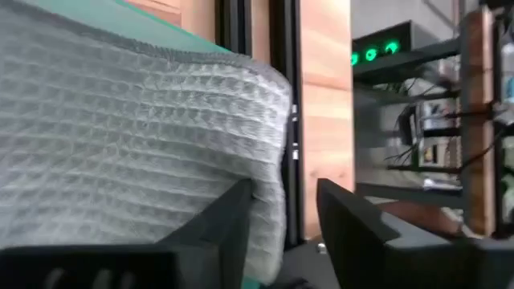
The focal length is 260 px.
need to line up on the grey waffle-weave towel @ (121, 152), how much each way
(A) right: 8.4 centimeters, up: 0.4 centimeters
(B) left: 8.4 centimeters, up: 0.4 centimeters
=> B
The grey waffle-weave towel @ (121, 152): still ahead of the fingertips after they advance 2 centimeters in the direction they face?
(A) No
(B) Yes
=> B
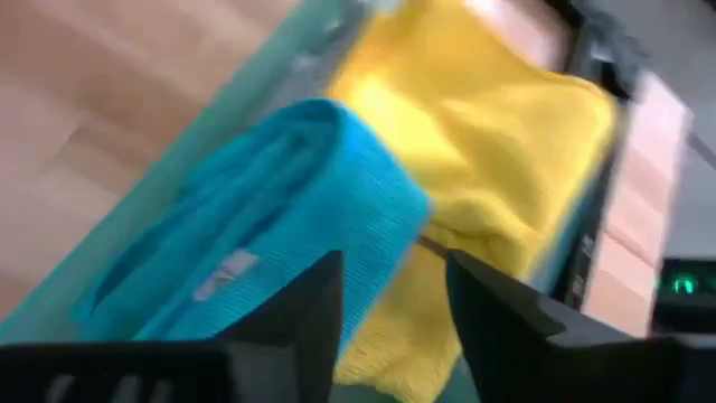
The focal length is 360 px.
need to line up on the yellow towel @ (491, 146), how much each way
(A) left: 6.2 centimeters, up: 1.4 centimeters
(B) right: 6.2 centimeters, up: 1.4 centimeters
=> B
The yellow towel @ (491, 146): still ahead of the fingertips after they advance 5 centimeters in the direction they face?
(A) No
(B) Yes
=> B
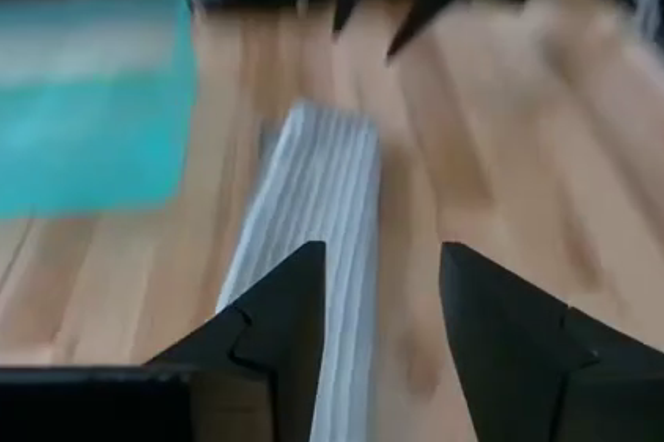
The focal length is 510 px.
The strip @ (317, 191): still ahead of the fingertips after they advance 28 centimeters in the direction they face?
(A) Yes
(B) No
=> B
